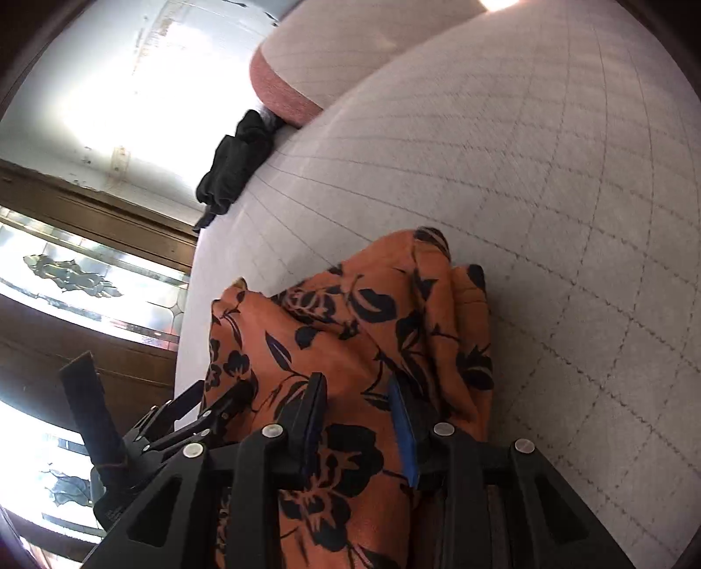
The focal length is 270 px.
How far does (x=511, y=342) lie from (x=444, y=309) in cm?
4.4

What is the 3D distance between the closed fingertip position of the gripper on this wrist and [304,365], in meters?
0.026

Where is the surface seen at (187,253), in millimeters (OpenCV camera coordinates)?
(-724, -222, 1011)

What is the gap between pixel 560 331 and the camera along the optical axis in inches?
3.70

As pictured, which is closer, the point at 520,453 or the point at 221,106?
the point at 520,453

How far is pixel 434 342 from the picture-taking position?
0.096 meters

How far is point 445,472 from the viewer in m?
0.061

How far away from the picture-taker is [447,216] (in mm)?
151

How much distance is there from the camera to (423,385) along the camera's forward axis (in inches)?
3.73

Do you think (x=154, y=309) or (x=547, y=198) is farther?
(x=154, y=309)

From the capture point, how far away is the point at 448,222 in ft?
0.490

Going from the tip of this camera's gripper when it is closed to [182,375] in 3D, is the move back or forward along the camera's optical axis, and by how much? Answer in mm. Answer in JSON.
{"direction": "forward", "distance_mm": 344}

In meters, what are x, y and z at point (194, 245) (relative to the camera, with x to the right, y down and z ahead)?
(-0.709, -0.262, 1.039)

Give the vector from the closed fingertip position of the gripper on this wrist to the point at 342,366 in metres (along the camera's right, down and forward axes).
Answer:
(-0.005, -0.010, -0.016)

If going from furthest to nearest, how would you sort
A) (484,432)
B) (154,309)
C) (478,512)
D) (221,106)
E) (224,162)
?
(154,309), (221,106), (224,162), (484,432), (478,512)

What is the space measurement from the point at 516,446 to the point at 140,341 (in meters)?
1.139

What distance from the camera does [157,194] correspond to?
2.963 ft

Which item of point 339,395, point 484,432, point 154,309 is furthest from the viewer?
point 154,309

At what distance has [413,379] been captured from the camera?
3.82 inches

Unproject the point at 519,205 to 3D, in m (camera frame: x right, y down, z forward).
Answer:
(0.090, -0.053, 0.118)

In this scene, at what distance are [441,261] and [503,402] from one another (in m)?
0.071

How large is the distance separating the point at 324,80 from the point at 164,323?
1003 millimetres

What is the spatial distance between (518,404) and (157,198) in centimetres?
134.2

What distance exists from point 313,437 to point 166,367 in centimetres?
106.4

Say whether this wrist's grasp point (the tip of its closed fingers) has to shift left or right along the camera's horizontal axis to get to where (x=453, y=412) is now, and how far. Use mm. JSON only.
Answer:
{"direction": "right", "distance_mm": 36}

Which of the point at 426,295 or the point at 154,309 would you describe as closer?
the point at 426,295

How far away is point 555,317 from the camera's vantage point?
9.7 cm
